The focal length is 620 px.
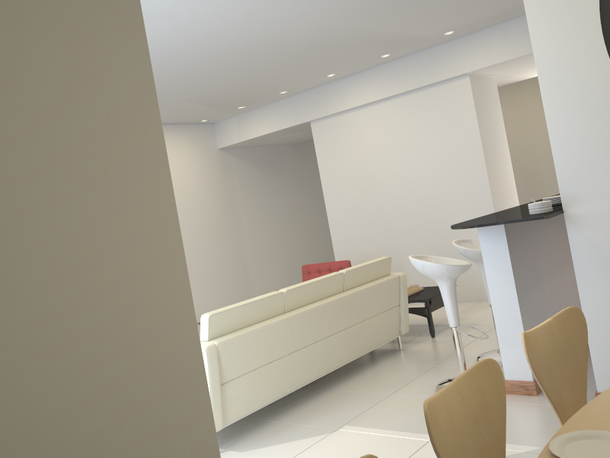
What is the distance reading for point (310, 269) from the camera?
25.4ft

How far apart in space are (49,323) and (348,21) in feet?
15.9

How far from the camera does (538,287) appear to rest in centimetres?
450

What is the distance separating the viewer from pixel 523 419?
12.6 feet

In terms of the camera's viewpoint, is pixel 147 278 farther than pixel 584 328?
No

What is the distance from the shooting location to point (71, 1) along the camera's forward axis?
1.80 m

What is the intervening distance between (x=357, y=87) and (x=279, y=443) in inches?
213

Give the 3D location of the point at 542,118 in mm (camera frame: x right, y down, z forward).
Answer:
(3943, -1832, 10265)

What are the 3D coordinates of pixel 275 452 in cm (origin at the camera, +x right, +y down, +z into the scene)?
(-19, 143, 401)

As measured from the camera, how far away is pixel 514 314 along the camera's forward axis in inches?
166

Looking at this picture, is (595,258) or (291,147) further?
(291,147)

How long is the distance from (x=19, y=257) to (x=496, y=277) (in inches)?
133

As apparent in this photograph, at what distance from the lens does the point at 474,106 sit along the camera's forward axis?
7.40 metres

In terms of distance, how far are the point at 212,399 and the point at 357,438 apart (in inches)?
38.0

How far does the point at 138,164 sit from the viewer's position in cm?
192

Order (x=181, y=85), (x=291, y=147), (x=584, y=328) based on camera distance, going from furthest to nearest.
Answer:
1. (x=291, y=147)
2. (x=181, y=85)
3. (x=584, y=328)

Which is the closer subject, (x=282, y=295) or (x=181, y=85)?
(x=282, y=295)

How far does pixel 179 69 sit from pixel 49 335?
5.19 m

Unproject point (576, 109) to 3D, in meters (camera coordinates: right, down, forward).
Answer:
(1.60, -0.70, 3.65)

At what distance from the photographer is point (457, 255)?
7825 mm

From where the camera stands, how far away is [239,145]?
10.2 m

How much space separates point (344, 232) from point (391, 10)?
377cm

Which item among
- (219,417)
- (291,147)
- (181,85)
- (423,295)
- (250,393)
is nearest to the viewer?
(219,417)
